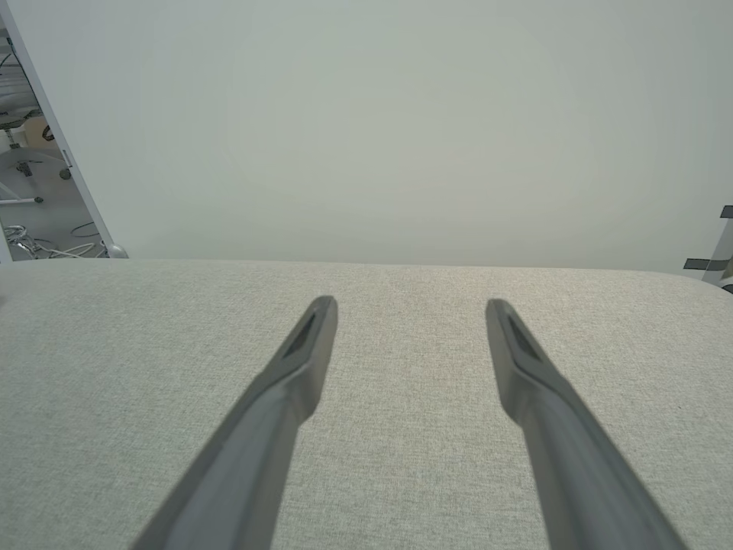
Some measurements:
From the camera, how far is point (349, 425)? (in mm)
Estimated at 264 millimeters.
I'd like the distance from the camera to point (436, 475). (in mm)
I'd estimate 228 millimeters.
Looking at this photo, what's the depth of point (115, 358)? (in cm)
The depth is 34.3 centimeters.
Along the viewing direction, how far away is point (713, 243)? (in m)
About 0.530 meters.
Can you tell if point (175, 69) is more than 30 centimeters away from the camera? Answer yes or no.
yes
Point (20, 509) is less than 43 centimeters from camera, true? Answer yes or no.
yes
